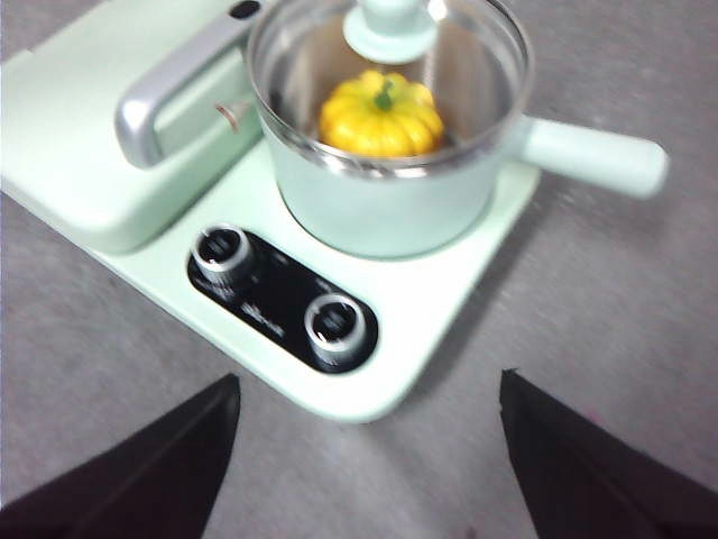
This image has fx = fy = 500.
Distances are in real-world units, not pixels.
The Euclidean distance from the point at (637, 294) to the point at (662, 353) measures 4.5cm.
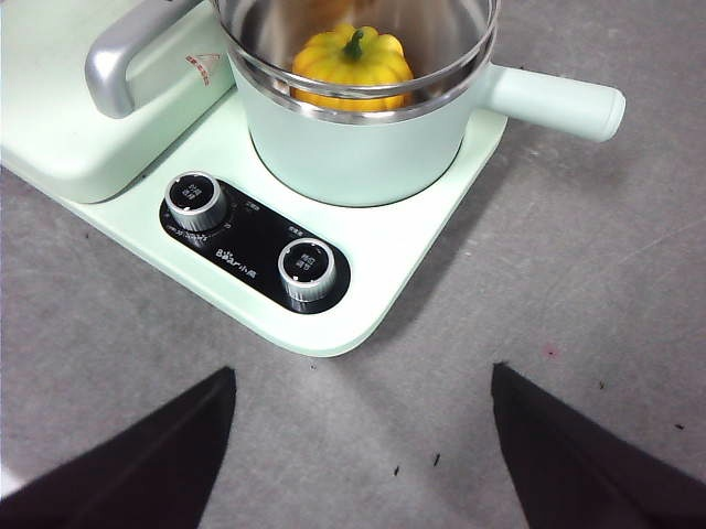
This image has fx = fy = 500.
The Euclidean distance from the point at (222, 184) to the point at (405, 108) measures 14.0cm.
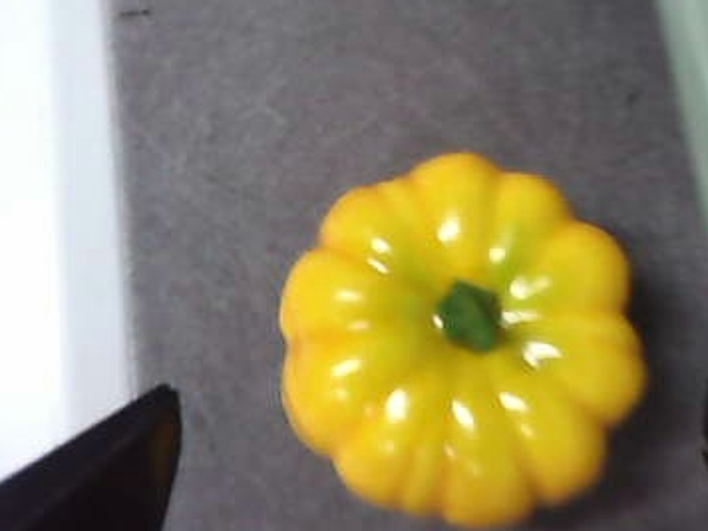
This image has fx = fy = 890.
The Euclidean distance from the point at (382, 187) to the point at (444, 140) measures 5.2cm.
